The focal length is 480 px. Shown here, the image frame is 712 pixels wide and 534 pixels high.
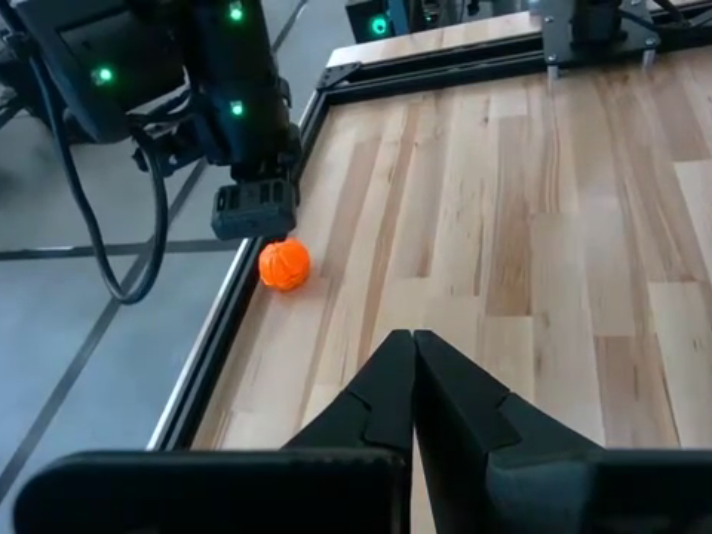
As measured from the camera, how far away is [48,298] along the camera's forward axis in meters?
2.064

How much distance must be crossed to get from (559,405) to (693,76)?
421mm

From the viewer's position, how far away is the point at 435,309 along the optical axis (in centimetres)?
42.1

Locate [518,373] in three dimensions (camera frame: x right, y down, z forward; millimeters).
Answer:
(124, 81, 360)

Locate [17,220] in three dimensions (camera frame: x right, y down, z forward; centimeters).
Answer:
(-181.7, -25.0, 263.3)

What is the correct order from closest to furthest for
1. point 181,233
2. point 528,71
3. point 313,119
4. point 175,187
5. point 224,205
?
point 224,205, point 528,71, point 313,119, point 181,233, point 175,187

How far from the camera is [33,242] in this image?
242.1cm

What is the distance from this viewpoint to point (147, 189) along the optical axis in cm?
243.8

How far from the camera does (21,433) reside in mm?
1597

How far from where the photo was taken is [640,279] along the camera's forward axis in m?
0.376

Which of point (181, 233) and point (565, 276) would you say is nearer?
point (565, 276)

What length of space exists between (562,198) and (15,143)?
155.02 inches

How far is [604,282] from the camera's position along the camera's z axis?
0.385 meters

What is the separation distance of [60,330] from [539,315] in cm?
200.0

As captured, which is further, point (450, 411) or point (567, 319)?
point (567, 319)

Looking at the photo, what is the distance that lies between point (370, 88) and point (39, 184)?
2.863 metres

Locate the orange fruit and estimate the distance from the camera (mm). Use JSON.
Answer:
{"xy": [285, 264], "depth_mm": 471}

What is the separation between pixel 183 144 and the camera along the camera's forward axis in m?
0.313
